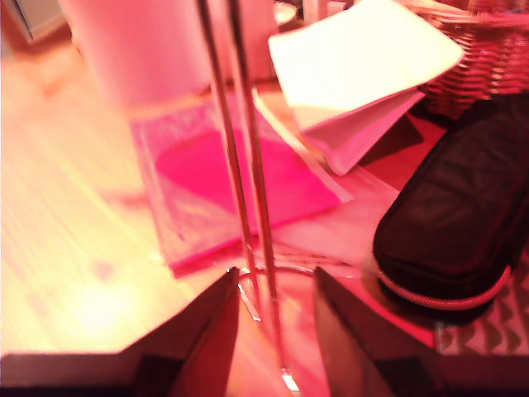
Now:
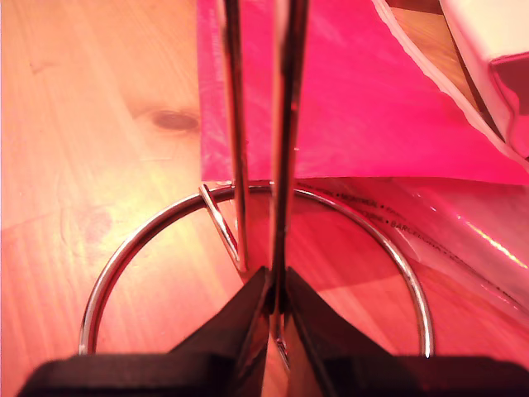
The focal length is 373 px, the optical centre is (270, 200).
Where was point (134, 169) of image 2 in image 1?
[118, 235]
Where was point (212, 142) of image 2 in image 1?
[162, 208]
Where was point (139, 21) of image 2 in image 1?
[95, 140]
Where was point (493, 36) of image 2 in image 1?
[302, 117]
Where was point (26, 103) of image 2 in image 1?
[35, 213]
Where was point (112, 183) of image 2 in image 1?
[107, 246]
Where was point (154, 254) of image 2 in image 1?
[143, 277]
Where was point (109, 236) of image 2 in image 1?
[113, 275]
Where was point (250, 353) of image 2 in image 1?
on the gripper
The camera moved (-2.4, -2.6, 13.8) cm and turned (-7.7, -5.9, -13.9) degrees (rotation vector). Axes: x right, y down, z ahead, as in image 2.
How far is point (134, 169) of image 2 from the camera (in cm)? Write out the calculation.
Match in image 1: (118, 235)
Lens distortion: small
Corrected for the turn = (118, 235) rotated by (7.7, 5.9, 13.9) degrees = (163, 153)
Shift in x = 163 - 134 = 29 px
Pixels from centre = 163 - 270 = -107 px
Depth = (focal length * move right - pixels from centre * move ahead) / shift = (373 * (-2.4) - (-107) * 13.8) / 29 = (-895.2 - (-1476.6)) / 29 = 581.4 / 29 = 20.0 cm
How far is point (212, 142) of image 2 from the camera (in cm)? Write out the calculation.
Match in image 1: (162, 208)
Lens distortion: small
Corrected for the turn = (162, 208) rotated by (7.7, 5.9, 13.9) degrees = (209, 137)
Shift in y = 137 - 142 = -5 px, too small to triangulate
Depth by eye: about 21.2 cm
